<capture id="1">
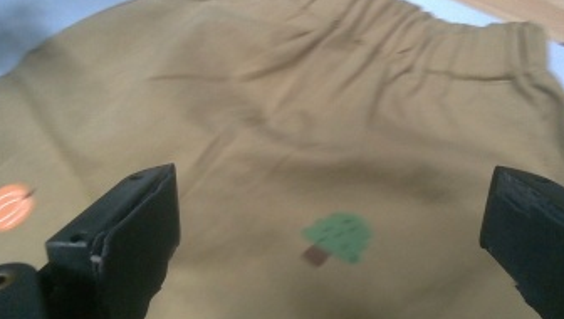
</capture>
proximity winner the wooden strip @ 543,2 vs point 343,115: point 343,115
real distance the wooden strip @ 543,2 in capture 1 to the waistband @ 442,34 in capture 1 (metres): 0.106
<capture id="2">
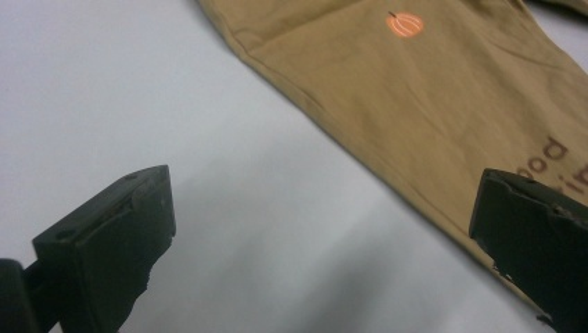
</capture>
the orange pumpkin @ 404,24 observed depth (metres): 0.194
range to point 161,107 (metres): 0.153
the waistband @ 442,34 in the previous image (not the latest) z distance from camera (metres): 0.227
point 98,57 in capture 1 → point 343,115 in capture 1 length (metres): 0.174
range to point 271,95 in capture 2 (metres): 0.162
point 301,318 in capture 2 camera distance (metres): 0.112
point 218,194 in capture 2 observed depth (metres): 0.133
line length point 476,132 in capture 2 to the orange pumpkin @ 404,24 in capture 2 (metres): 0.086
